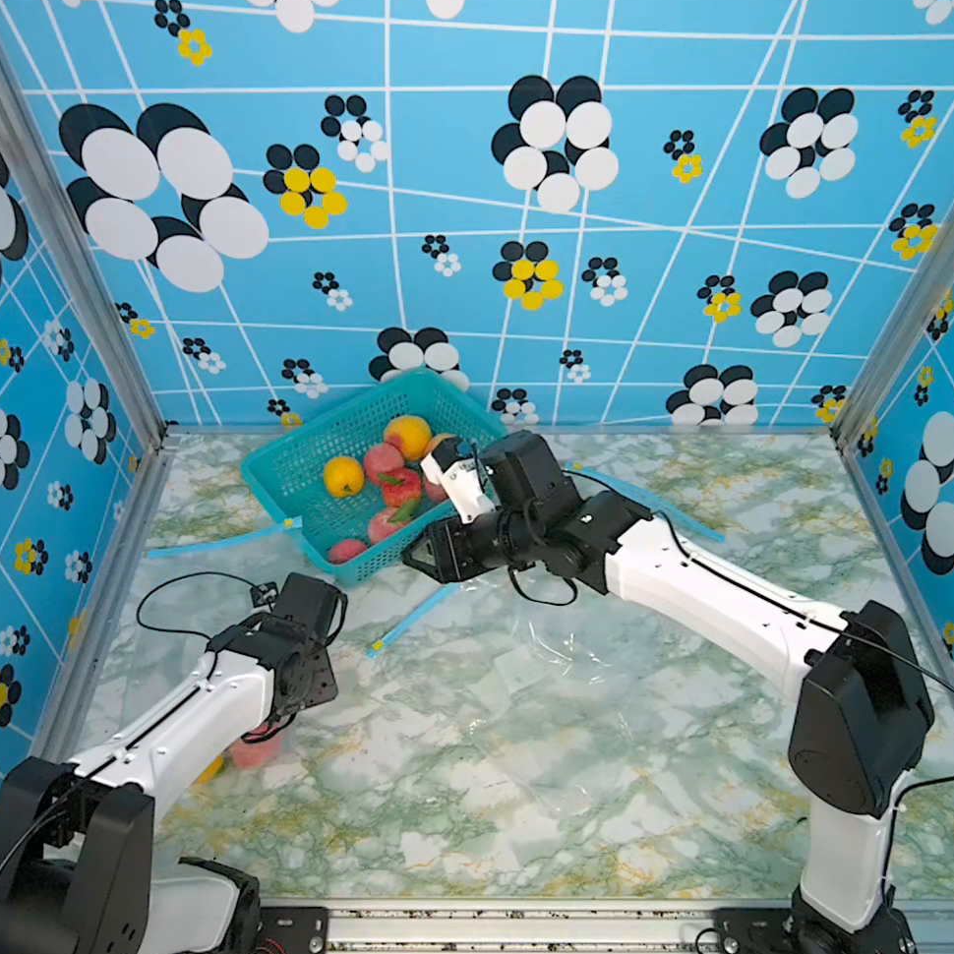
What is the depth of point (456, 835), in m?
0.83
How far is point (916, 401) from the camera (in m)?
1.08
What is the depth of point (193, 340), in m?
1.14
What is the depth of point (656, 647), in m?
0.98
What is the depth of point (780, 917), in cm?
76.3
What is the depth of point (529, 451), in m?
0.65
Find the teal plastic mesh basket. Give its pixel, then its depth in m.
(291, 471), 1.104 m
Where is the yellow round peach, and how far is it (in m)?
(344, 475), 1.102 m
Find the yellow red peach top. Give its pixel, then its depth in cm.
(407, 434), 114.2 cm
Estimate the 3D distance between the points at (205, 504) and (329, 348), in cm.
31.4
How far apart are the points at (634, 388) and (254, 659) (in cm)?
82.7
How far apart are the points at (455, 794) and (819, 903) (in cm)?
38.8
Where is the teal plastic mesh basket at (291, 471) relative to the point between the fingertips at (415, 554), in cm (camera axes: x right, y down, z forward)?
-20.4, -10.4, 27.3
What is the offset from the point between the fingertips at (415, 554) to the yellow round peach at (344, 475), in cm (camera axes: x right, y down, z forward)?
-12.3, -9.8, 27.1
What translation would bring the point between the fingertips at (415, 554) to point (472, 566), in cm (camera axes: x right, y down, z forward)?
6.4, 0.6, -8.1
